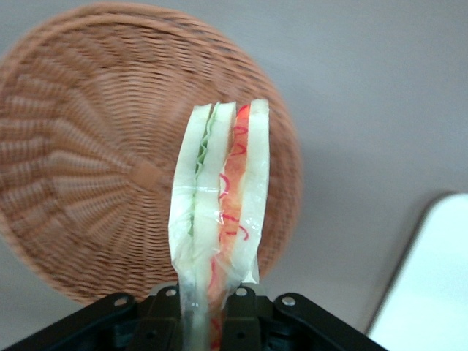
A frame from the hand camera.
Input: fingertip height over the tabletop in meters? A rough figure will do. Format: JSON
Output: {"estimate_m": 0.15}
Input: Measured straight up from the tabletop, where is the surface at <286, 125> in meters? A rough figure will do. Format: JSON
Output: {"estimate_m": 0.06}
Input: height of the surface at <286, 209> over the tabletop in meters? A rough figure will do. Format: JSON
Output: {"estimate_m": 0.06}
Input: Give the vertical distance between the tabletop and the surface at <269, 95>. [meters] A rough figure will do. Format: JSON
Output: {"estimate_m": 0.06}
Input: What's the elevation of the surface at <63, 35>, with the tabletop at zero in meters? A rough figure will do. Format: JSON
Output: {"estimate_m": 0.05}
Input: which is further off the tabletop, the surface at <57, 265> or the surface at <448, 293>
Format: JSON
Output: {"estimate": "surface at <57, 265>"}
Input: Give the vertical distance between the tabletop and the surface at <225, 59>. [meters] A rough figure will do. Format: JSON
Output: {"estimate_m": 0.06}
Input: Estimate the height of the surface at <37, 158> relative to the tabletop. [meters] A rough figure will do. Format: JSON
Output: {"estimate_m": 0.02}
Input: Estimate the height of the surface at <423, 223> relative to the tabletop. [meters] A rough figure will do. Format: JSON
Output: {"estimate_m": 0.00}
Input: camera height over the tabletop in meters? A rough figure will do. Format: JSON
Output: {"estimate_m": 0.30}
